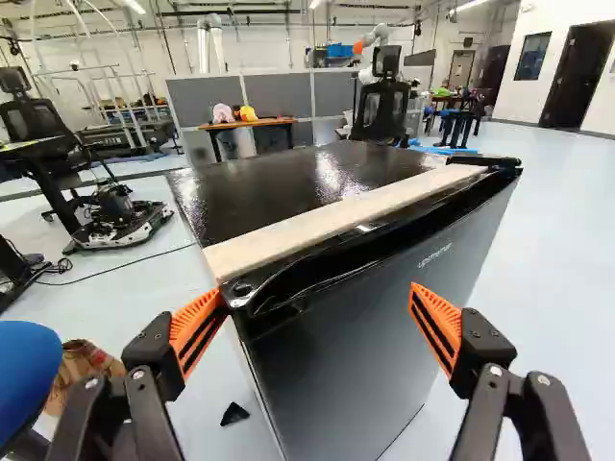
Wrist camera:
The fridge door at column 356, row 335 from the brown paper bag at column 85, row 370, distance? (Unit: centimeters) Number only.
93

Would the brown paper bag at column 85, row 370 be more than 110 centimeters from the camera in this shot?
no

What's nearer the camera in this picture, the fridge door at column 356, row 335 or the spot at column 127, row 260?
fridge door at column 356, row 335

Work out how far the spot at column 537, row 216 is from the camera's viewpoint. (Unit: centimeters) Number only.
175

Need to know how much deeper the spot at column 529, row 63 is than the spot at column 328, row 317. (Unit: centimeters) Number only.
469

